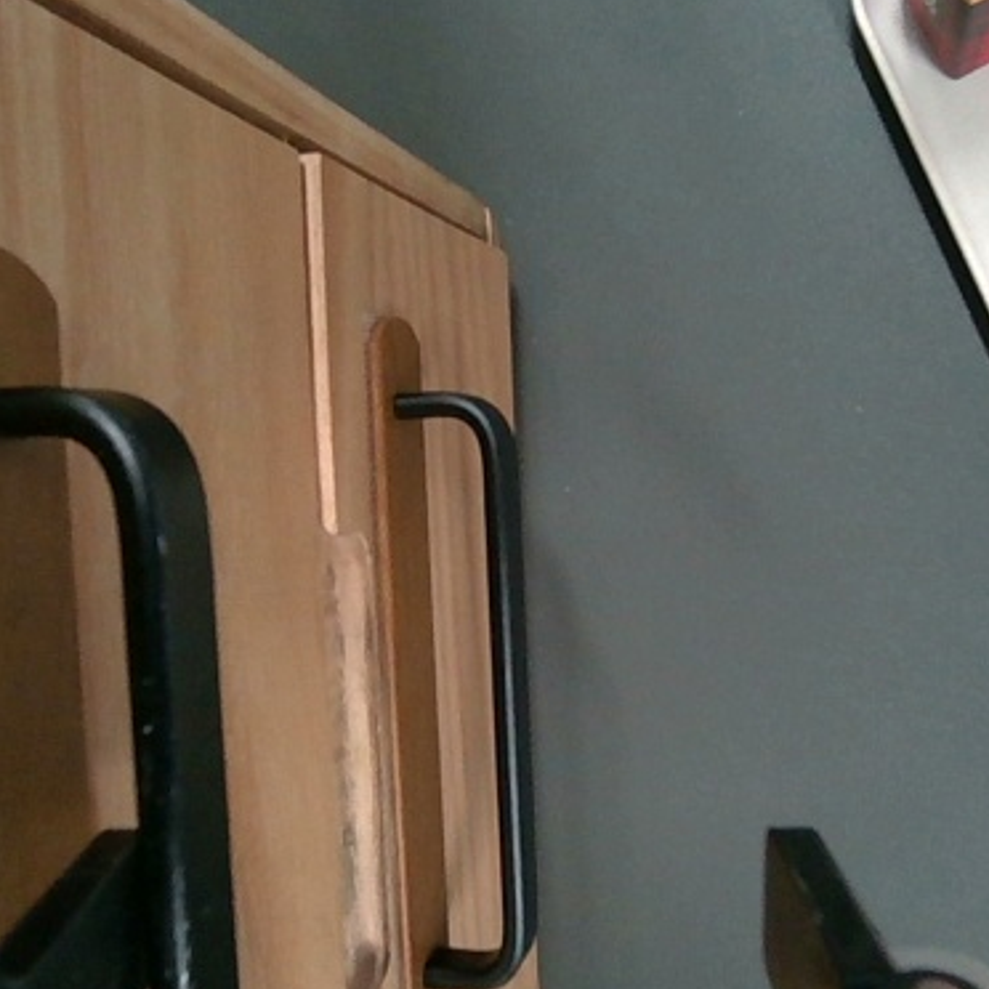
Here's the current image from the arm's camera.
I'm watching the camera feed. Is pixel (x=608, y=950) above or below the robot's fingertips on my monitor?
In the image, pixel (x=608, y=950) is below the robot's fingertips.
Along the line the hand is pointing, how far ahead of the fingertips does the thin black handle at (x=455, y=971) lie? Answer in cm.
I'd say 12.1 cm.
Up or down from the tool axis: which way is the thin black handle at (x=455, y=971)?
Go down.
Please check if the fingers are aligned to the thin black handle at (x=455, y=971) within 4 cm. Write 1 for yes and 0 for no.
0
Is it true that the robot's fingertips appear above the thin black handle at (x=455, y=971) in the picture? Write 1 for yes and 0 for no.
1.
